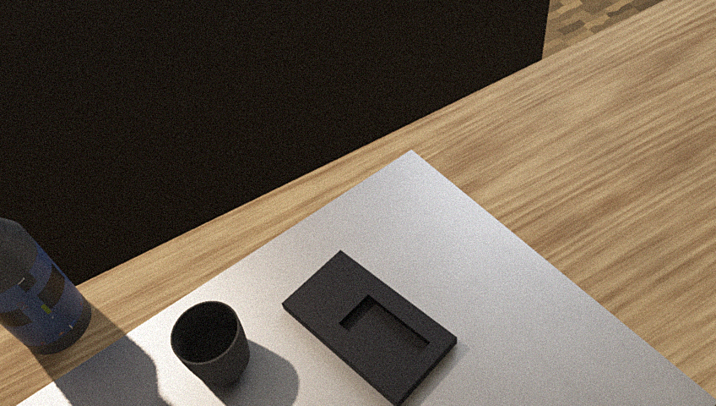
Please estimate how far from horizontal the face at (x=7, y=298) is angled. 90°
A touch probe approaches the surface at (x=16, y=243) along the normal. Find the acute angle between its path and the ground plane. 27°
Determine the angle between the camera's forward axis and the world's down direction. 40°
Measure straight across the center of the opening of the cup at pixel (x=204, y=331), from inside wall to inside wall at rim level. 4.6 centimeters
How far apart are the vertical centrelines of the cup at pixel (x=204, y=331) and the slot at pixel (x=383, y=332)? 12.2 centimeters
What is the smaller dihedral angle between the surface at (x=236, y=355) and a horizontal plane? 87°
